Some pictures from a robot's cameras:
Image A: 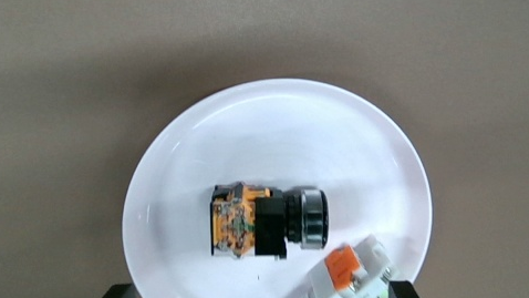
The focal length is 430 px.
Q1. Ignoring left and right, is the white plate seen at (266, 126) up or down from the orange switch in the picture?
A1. up

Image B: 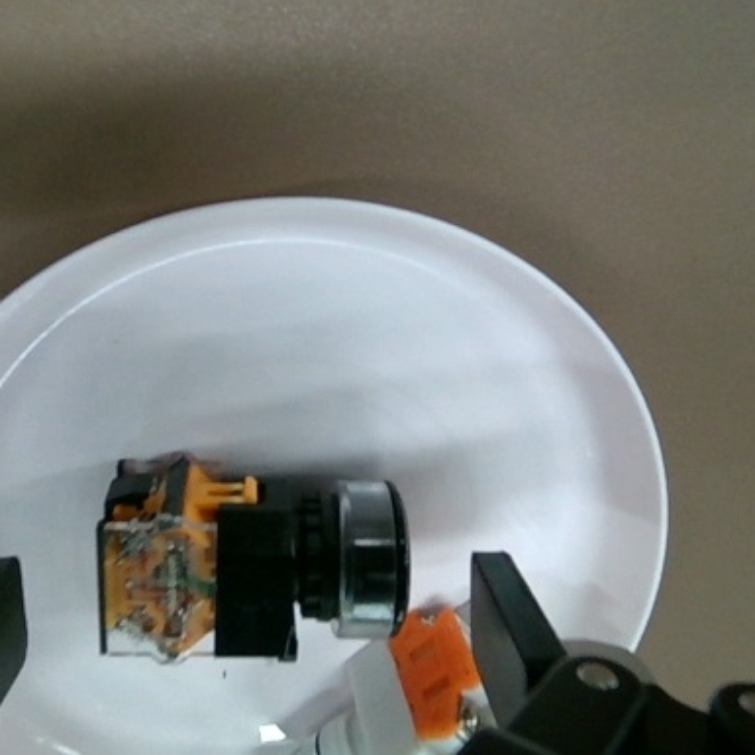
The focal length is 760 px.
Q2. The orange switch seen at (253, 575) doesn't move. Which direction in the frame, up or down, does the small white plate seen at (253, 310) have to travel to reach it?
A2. down

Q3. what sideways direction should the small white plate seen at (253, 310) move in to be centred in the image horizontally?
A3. right

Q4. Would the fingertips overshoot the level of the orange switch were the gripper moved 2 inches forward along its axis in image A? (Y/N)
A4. N

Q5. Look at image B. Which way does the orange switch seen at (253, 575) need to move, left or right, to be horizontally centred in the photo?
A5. right

